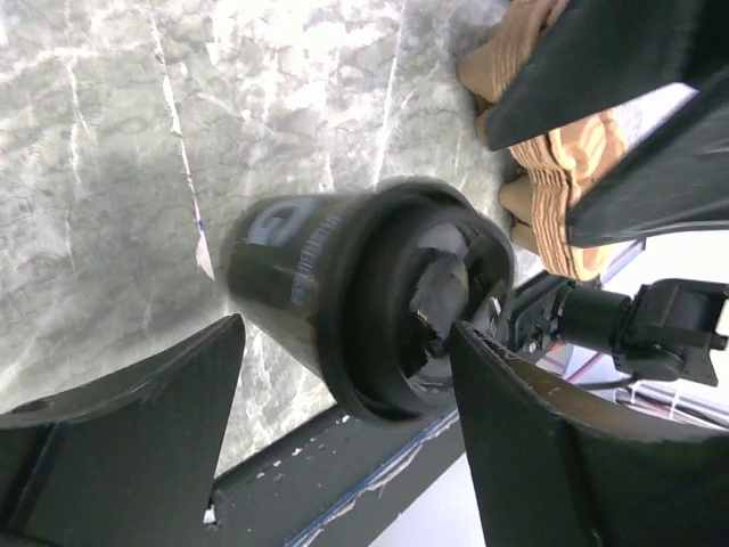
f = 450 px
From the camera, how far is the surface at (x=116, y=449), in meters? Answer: 0.08 meters.
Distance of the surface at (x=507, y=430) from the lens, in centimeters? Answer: I'd say 9 centimeters.
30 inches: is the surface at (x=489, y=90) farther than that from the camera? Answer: No.
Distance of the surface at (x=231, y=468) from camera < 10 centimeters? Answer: No.
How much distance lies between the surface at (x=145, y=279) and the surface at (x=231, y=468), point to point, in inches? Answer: Best guess: 5 inches.
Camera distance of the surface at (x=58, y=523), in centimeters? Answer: About 7 centimeters from the camera.
